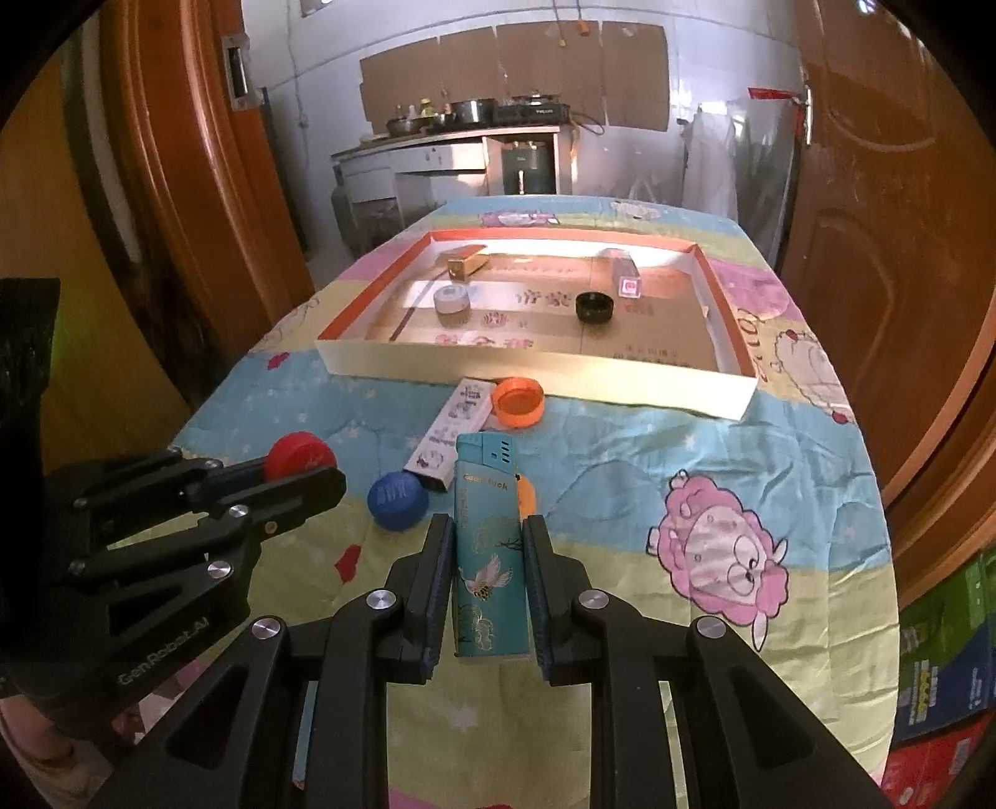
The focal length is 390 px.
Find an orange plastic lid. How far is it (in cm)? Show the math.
Pixel: (516, 400)
Edge pixels: (492, 402), (543, 402)
Size in the image = 543 − 492 = 51 px
Real size ≈ 3.0 cm
Depth = focal length × real size / size in the image = 390 × 3.0 / 51 = 22.9 cm
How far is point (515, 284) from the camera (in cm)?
33.0
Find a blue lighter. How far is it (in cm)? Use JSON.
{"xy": [489, 588], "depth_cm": 10.7}
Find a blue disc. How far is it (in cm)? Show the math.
Pixel: (396, 501)
Edge pixels: (373, 517), (421, 485)
Size in the image = √((421 − 373)² + (517 − 485)²) = 58 px
Real size ≈ 2.9 cm
Depth = focal length × real size / size in the image = 390 × 2.9 / 58 = 19.5 cm
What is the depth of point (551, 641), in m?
0.071
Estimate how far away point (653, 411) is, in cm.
21.4
